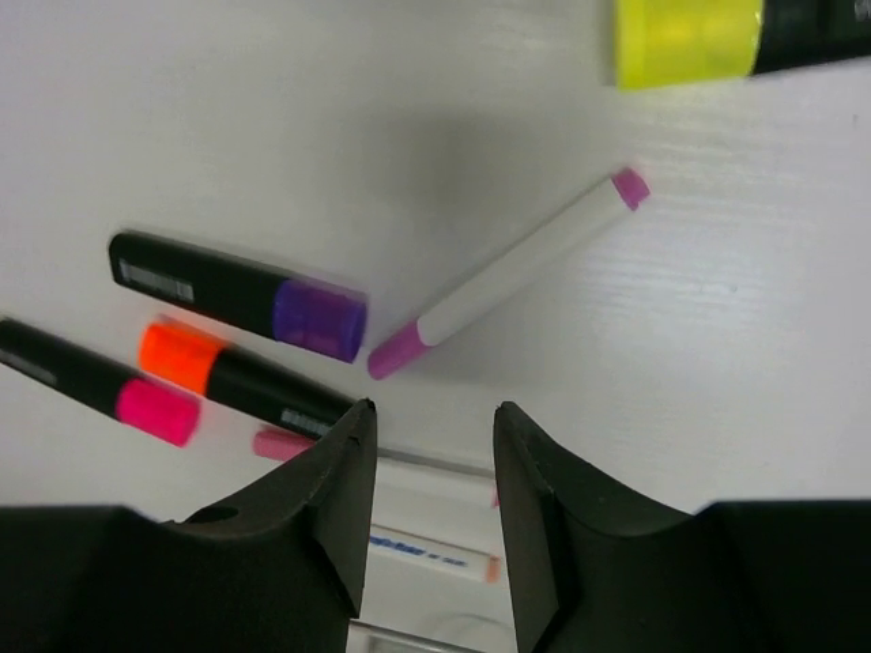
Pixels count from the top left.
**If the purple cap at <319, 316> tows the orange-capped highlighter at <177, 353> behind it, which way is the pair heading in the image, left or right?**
right

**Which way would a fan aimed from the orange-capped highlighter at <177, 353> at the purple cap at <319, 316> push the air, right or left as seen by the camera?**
right

